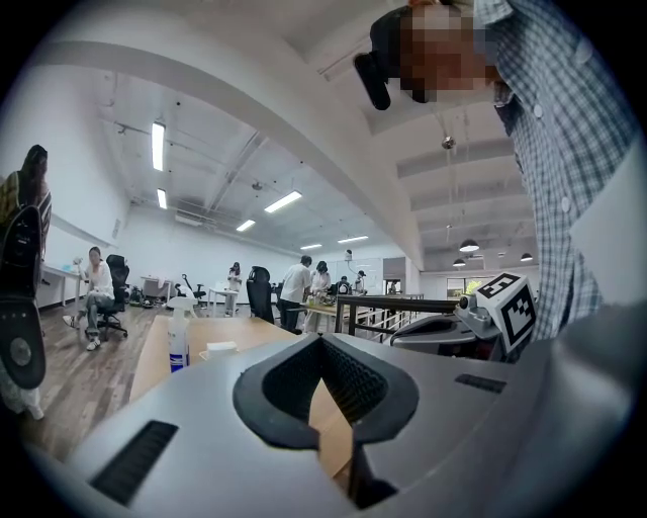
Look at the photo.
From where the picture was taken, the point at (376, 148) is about two hundred eighteen centimetres away.
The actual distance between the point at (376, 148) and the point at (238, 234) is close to five hundred forty-six centimetres.
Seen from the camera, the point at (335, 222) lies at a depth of five hundred sixty-seven centimetres.
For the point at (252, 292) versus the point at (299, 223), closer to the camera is the point at (252, 292).
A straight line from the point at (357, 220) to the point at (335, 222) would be eighty-five centimetres long.
